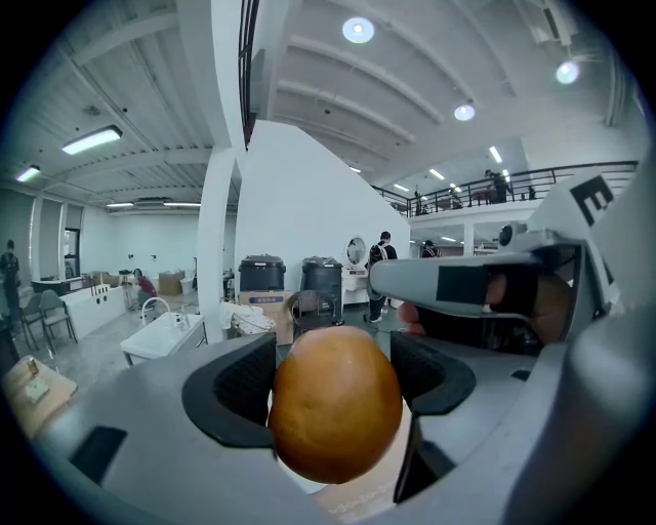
How far back from the lens is the spot at pixel (227, 229)? No need to be exact. Write numbers in words. -> four hundred twelve centimetres
Locate the food with one point. -> (334, 402)
The spot at pixel (286, 238) is how far from the camera? No need to be exact. Write numbers in words. -> two hundred fifty-one centimetres
